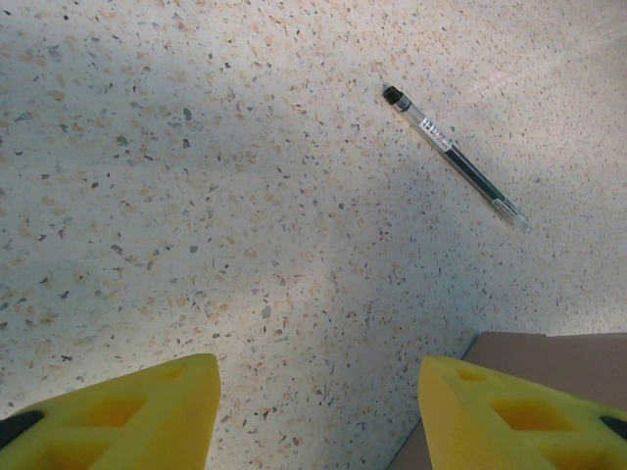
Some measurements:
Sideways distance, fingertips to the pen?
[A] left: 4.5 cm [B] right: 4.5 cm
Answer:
B
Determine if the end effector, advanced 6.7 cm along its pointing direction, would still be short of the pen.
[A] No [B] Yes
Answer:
B
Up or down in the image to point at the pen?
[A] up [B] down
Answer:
A
